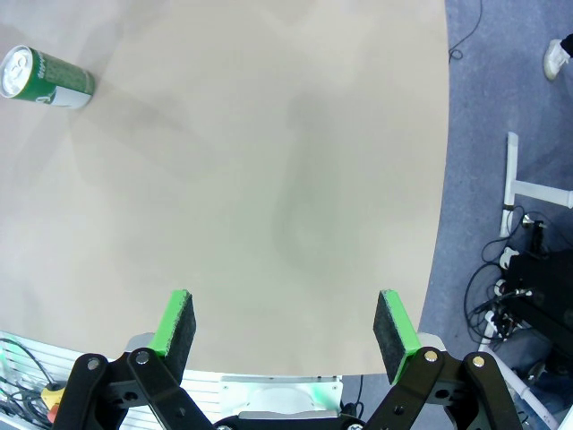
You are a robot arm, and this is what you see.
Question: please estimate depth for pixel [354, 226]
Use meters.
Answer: 0.39 meters

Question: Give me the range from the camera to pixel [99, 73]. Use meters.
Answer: 0.33 meters

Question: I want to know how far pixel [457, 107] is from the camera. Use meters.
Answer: 1.25 meters

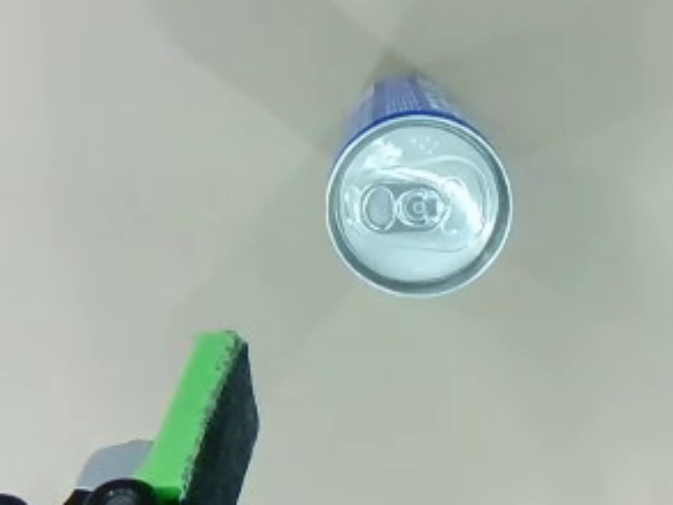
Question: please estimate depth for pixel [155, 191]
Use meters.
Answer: 0.37 meters

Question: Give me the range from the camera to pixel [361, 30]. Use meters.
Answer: 0.35 meters

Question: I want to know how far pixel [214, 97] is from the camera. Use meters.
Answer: 0.36 meters

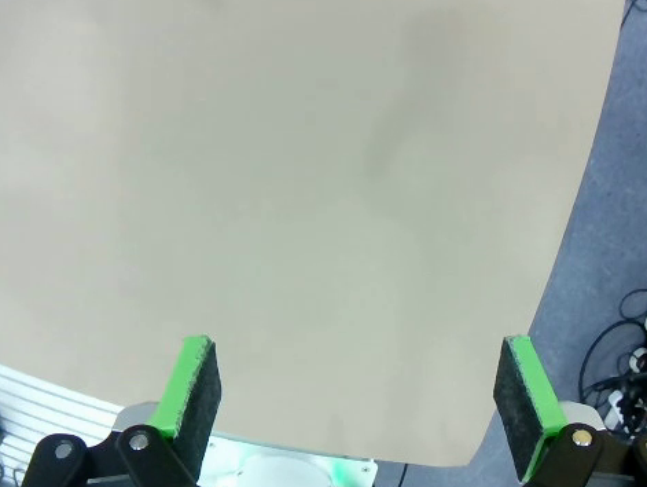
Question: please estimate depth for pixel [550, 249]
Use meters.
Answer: 0.41 meters

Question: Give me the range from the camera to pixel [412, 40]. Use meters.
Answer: 0.36 meters

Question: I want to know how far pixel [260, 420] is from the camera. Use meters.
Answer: 0.47 meters

